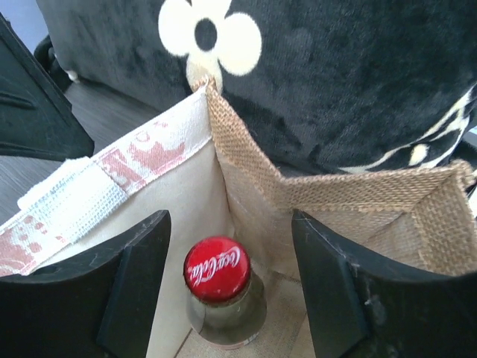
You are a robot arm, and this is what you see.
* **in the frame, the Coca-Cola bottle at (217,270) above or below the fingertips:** below
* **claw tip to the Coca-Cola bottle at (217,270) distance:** 34 millimeters
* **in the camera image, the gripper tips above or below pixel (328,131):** below
